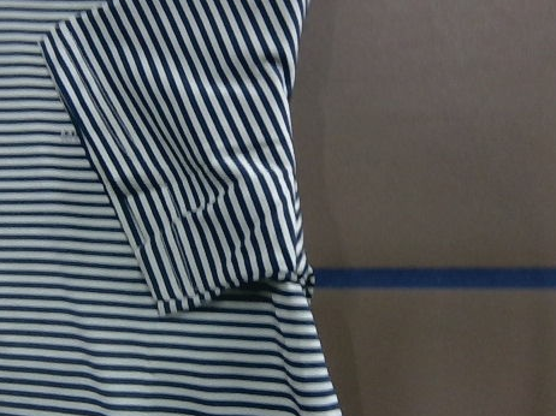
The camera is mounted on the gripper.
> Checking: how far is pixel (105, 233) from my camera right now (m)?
0.276 meters
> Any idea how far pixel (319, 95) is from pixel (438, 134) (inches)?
2.3 inches
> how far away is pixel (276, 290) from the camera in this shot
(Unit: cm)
25.5 centimeters
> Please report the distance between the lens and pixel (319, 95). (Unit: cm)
27.7 centimeters
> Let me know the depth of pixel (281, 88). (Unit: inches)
10.4 inches
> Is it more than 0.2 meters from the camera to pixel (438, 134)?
yes
